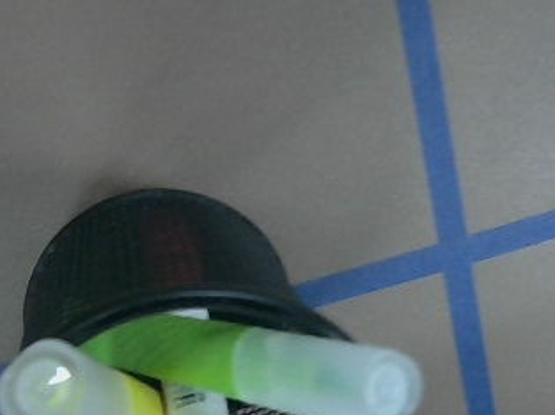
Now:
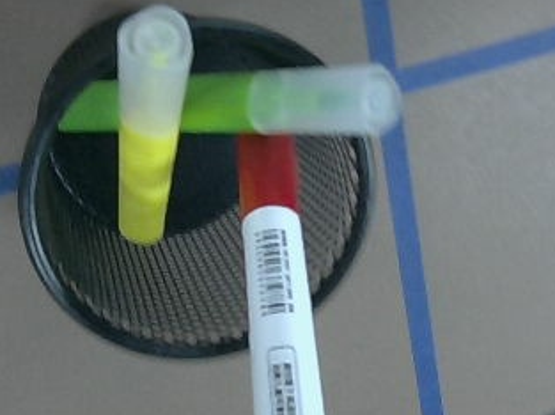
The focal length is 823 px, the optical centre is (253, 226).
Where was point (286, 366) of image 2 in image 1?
out of view
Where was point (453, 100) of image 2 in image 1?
[533, 266]
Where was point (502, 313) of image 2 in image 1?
out of view
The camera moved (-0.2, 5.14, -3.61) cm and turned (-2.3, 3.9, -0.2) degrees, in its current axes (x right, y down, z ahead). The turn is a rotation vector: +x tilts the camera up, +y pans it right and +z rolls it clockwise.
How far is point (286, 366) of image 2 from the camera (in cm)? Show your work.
Same point in image 1: out of view, so can't triangulate
Depth ≈ 17.6 cm
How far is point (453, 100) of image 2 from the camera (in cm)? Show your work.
Same point in image 1: (533, 266)
Lens distortion: small
Without the rotation = (533, 266) rotated by (2.3, -3.9, 0.2) degrees = (471, 233)
Parallax in y = 233 - 100 = 133 px
Pixels from centre = 233 - 226 = 7 px
Depth = (focal length × move down - pixels from centre × move ahead) / parallax = (823 × 5.14 - 7 × (-3.61)) / 133 = (4230.22 - (-25.27)) / 133 = 4255.49 / 133 = 32.0 cm
